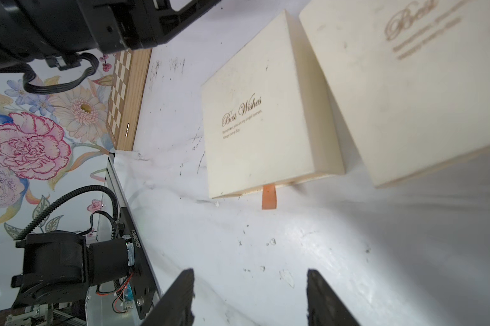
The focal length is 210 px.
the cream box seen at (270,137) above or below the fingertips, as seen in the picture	above
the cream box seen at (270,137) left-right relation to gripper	right
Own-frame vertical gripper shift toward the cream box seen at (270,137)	up
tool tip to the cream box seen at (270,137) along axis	5.5 cm
